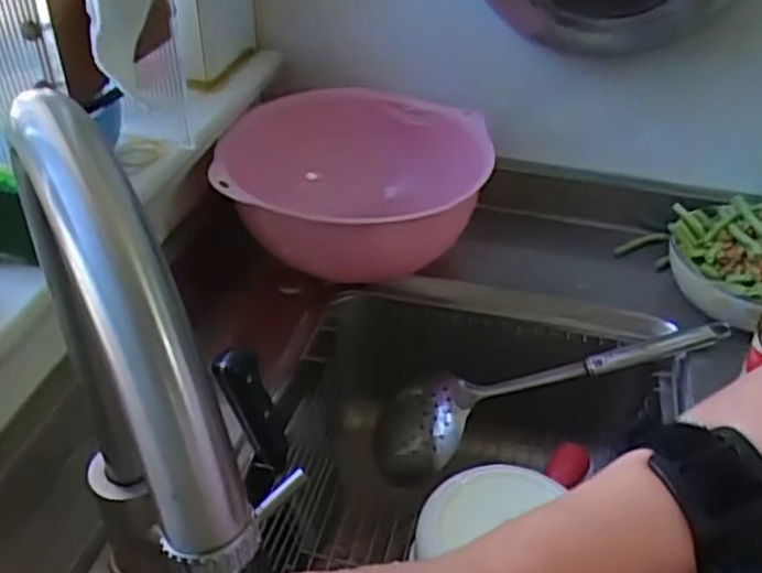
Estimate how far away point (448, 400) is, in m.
0.640
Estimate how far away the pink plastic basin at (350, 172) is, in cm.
70.0
